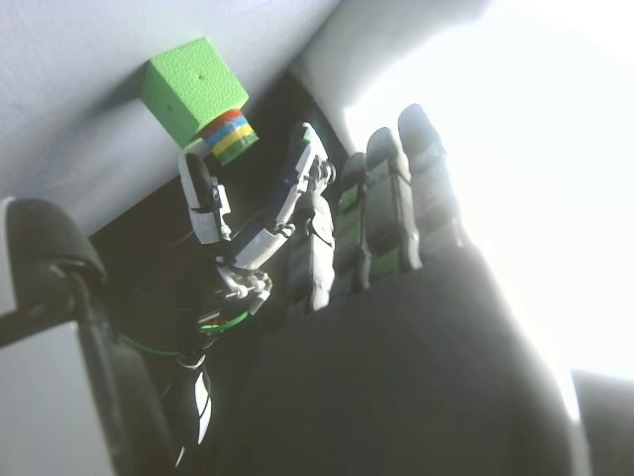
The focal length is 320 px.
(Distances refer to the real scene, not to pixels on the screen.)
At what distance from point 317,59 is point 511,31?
293 mm

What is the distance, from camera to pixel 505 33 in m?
0.36

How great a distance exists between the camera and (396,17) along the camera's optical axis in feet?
1.36

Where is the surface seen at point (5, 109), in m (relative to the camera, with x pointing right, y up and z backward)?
(-0.210, 0.090, -0.198)

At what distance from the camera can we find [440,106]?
0.47m

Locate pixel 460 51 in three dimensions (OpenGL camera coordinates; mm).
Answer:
(151, 252, -405)

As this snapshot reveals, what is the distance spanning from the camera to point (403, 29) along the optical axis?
421mm

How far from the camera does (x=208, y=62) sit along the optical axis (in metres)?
0.29

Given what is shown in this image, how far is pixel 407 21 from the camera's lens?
41.0cm

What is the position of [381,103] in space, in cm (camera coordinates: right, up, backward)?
(6.9, 24.2, -52.8)

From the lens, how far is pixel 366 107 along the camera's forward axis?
55.2cm

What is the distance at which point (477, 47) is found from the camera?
1.283 ft

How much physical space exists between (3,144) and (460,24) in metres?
0.46

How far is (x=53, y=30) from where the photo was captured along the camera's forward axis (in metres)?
0.17
